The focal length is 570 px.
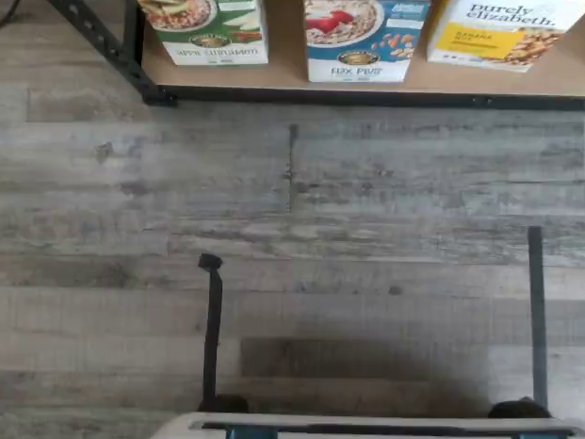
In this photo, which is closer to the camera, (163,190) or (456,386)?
(456,386)

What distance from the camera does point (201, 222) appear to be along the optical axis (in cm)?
84.1

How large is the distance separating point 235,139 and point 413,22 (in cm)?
33.8

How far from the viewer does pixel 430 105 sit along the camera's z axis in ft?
2.705

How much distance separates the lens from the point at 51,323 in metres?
0.845

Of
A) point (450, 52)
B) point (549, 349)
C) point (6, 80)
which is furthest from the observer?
point (6, 80)

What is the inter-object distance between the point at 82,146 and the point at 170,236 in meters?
0.192

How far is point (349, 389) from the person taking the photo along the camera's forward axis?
806 mm

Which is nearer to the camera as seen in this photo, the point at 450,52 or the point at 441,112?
the point at 450,52

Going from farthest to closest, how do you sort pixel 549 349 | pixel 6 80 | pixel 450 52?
1. pixel 6 80
2. pixel 549 349
3. pixel 450 52

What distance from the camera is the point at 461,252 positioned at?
2.661 feet

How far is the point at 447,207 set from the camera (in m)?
0.818

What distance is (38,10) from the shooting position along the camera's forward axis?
89.3 centimetres

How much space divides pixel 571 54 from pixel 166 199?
0.595 m

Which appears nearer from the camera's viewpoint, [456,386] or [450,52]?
[450,52]

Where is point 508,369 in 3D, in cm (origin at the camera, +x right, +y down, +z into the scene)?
(30.3, 21.1, 79.4)

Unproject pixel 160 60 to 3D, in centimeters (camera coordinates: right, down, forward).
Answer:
(-17.9, -21.5, 78.4)

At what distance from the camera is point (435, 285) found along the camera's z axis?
809 millimetres

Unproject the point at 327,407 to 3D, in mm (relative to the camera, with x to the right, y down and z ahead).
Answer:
(50, 268, 806)

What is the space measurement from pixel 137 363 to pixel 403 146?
0.501 meters

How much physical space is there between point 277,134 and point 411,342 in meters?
0.360

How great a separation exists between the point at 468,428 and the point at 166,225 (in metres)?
0.506

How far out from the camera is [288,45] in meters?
0.774
